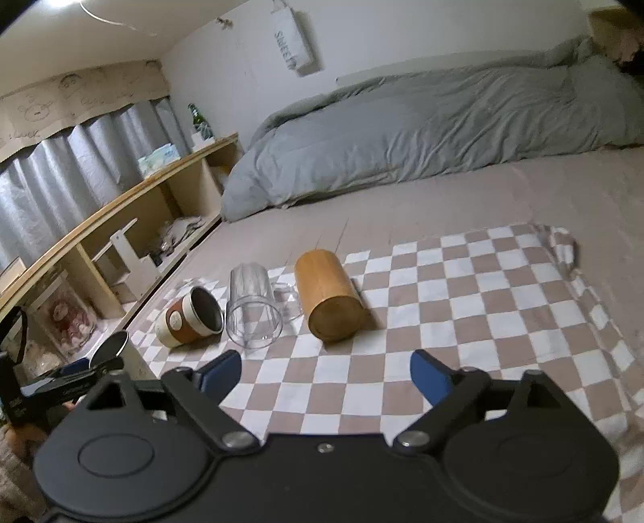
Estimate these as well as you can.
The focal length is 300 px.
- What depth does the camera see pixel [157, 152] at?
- 101.3 centimetres
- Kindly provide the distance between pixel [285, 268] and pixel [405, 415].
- 36.9 centimetres
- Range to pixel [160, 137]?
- 121.5 centimetres
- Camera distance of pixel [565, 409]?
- 5.5 centimetres
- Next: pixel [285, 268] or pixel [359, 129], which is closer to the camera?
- pixel [285, 268]
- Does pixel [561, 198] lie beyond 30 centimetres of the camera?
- yes
